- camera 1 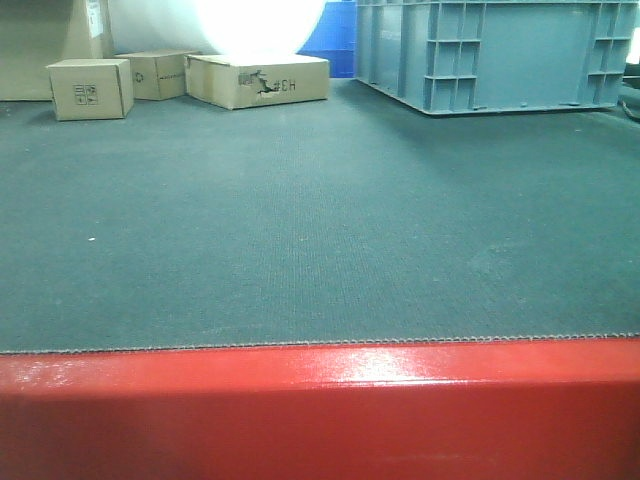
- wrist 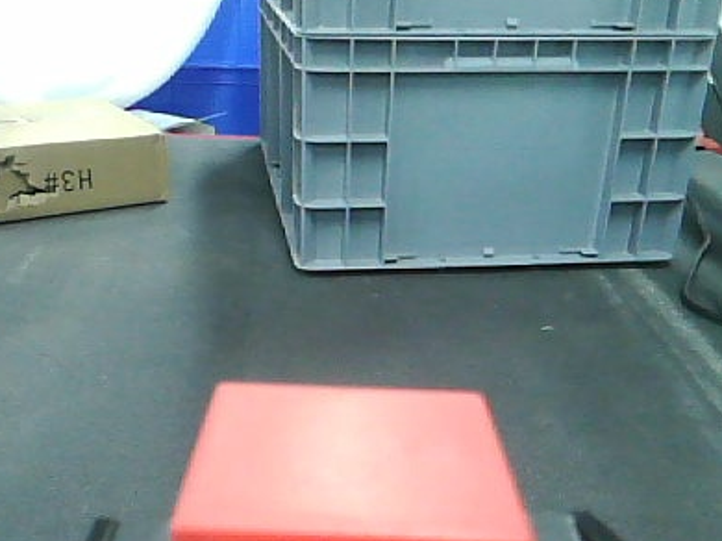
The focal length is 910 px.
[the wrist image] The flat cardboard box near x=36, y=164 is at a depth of 1.004 m.
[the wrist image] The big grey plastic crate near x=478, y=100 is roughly 0.212 m across.
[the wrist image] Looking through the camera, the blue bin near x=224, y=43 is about 1.578 m away.
